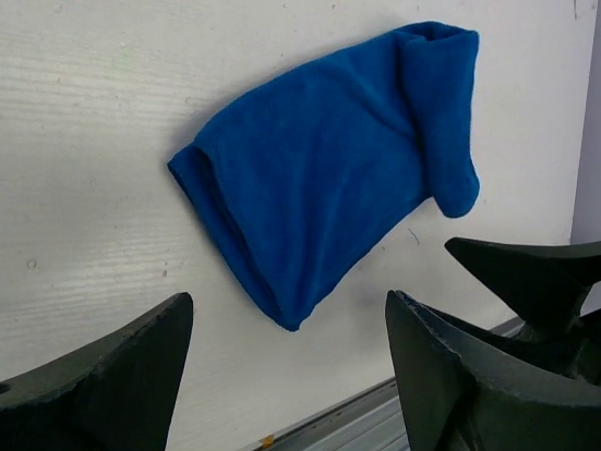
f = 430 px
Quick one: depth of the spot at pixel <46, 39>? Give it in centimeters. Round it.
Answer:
19 centimeters.
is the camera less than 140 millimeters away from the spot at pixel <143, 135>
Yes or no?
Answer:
No
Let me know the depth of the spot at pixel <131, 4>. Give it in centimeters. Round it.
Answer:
I'd say 21 centimeters.
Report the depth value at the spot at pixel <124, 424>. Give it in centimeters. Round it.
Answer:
9 centimeters or so.
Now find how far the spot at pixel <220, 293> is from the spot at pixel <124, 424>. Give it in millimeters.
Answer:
That's roughly 176 millimeters.
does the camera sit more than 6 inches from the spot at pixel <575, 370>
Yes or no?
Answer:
Yes
